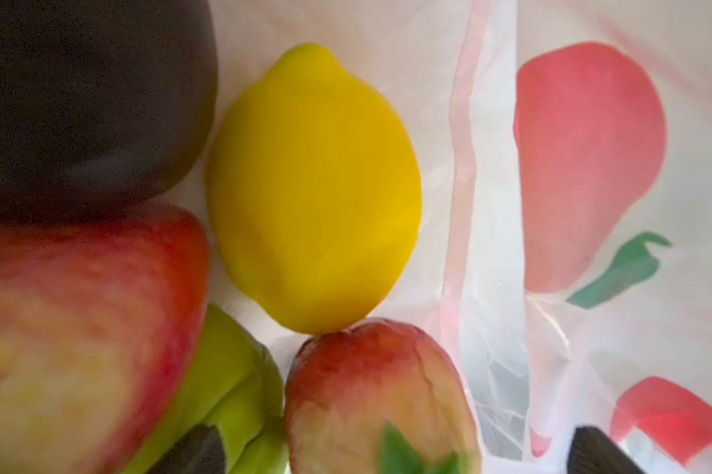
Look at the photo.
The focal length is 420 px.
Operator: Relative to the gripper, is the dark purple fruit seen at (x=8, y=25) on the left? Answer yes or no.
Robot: yes
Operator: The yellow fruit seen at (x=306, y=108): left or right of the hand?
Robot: left
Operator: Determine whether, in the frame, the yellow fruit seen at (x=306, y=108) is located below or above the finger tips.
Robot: above
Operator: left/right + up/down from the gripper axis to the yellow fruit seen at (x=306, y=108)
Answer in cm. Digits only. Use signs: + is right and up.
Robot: [-2, 6]
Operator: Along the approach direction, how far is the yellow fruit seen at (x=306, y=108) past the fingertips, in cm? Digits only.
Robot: 5
